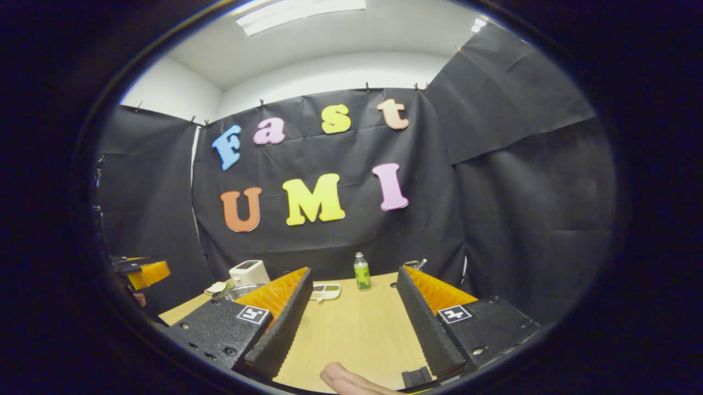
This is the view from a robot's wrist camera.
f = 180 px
[INFO] farther target (the spot at pixel 285,85, the spot at pixel 481,162): The spot at pixel 285,85
[INFO] the spot at pixel 286,113 to the spot at pixel 357,215 straight line: 38 inches
[INFO] the spot at pixel 275,165 depth estimate: 41 inches
[INFO] depth to the spot at pixel 286,113: 42 inches
[INFO] estimated 3D distance, the spot at pixel 275,165 to the spot at pixel 285,85: 42 inches
[INFO] measured depth of the spot at pixel 357,215: 40 inches
[INFO] the spot at pixel 315,201 depth value: 41 inches
[INFO] 3D dist the spot at pixel 481,162 to the spot at pixel 315,201: 39 inches
